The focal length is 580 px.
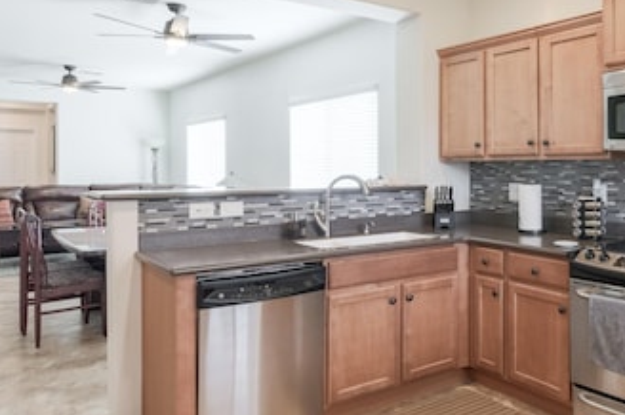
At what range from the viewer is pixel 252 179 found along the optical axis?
321 inches

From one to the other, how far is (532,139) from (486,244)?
28.0 inches

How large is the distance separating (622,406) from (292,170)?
5.05 m

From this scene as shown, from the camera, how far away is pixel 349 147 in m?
6.02

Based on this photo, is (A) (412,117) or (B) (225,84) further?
(B) (225,84)

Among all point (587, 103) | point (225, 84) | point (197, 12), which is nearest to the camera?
point (587, 103)

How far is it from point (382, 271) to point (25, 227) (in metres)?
3.04

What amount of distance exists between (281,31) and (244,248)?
3729mm

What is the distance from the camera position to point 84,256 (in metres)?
4.81

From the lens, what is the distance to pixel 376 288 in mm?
3087

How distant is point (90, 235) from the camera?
5.22 meters

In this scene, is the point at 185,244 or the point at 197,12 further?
the point at 197,12

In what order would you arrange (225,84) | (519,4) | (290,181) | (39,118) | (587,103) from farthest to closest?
(39,118)
(225,84)
(290,181)
(519,4)
(587,103)

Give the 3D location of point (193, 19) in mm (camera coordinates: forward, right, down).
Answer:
(5933, -1153, -1886)

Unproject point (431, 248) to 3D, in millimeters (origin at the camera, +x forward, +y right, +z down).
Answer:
(3259, 686, 232)

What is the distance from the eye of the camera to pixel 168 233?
3.21m

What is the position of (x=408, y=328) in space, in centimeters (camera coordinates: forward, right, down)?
(320, 54, 66)

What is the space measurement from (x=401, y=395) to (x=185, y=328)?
1.32m

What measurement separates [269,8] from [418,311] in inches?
132

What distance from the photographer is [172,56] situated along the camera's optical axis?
780 centimetres

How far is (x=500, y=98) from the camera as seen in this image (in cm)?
354

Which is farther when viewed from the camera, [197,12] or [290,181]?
[290,181]

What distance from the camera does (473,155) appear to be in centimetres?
375
